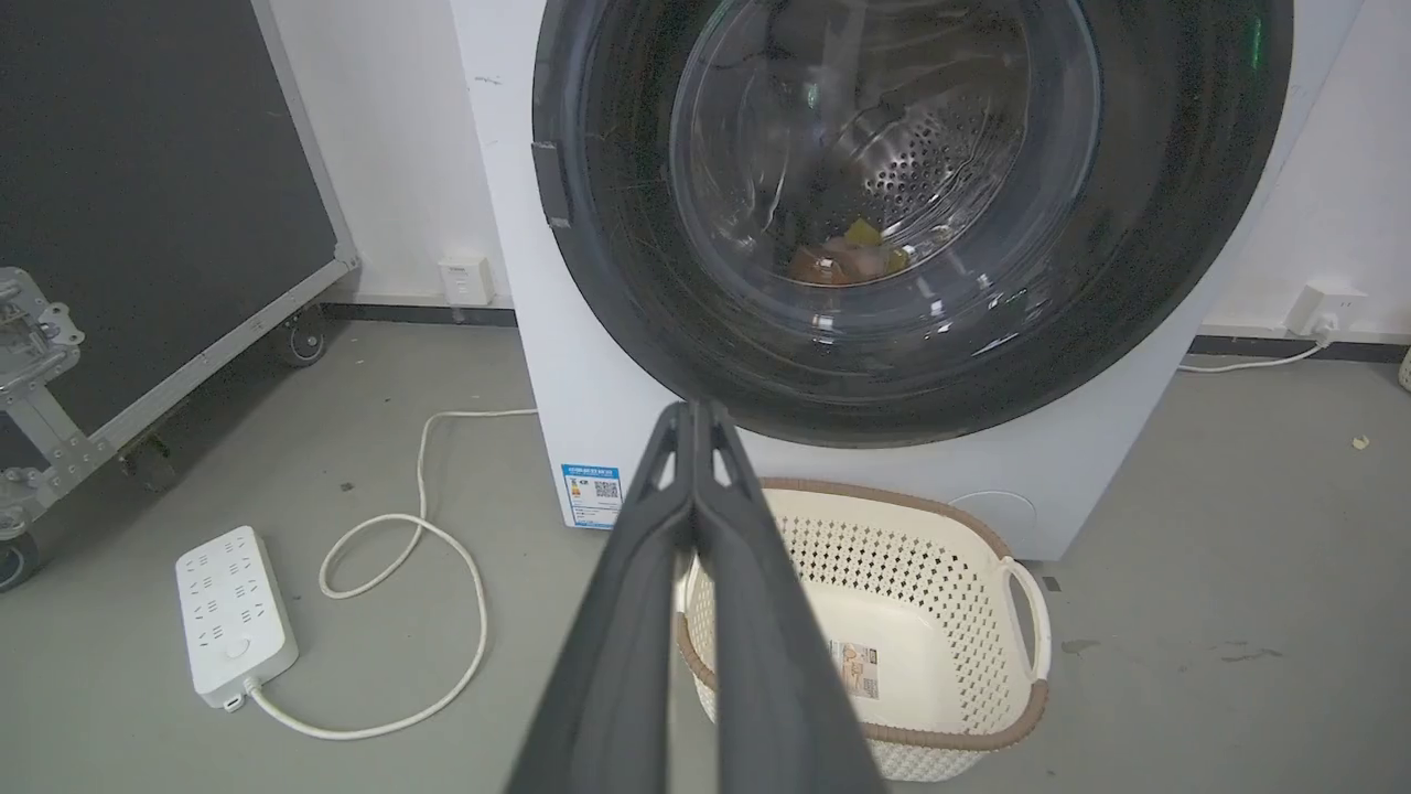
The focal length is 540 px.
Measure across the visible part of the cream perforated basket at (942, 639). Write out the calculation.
Physical size ≈ 24.9 cm
Edge pixels: (880, 490), (989, 751)
Apparent size = sqrt((989 - 880)^2 + (751 - 490)^2) = 283 px
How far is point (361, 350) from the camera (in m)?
1.132
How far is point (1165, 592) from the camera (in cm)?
62.9
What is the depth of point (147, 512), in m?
0.771
